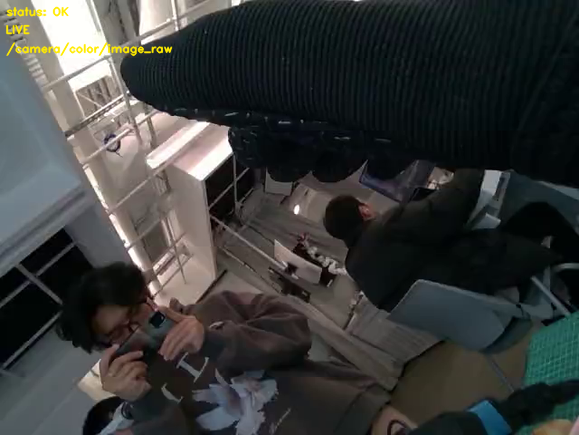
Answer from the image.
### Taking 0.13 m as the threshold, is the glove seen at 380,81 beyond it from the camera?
no

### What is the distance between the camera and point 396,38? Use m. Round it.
0.06

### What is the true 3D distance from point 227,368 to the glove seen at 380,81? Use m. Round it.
0.76

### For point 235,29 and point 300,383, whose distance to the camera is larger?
point 300,383

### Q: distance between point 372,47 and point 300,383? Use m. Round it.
0.78

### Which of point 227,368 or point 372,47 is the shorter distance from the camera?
point 372,47

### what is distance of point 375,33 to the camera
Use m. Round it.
0.06

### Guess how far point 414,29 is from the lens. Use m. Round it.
0.06

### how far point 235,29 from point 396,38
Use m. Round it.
0.03

